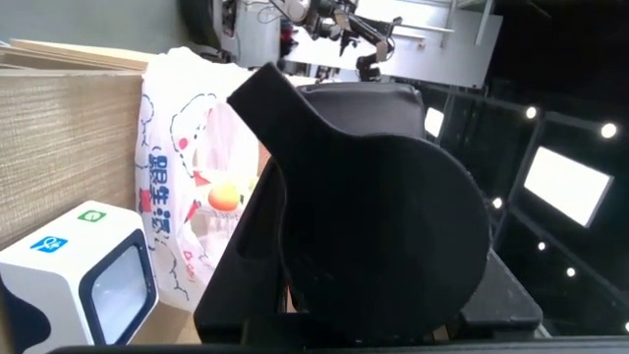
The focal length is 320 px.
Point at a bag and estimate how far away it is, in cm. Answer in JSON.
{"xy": [191, 142], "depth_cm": 35.6}
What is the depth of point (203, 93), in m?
0.362
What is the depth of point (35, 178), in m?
0.239
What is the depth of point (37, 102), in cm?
23.0
